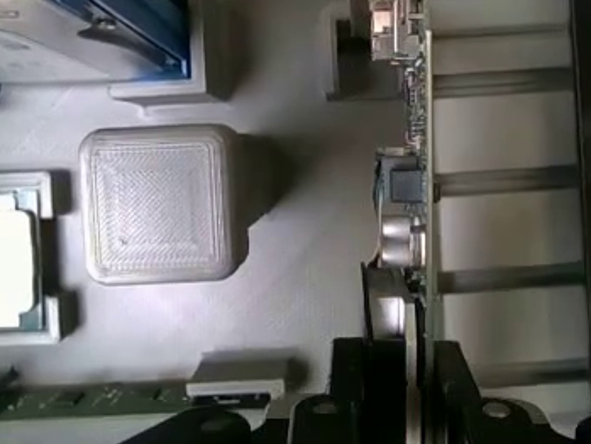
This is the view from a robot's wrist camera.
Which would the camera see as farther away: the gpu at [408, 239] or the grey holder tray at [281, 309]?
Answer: the grey holder tray
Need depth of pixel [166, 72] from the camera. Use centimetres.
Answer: 23.4 centimetres
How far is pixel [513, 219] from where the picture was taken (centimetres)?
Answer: 26.3 centimetres
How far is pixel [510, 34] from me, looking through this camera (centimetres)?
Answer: 25.6 centimetres
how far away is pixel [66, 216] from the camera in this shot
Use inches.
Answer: 10.5 inches
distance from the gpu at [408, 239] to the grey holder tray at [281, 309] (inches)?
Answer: 5.0 inches
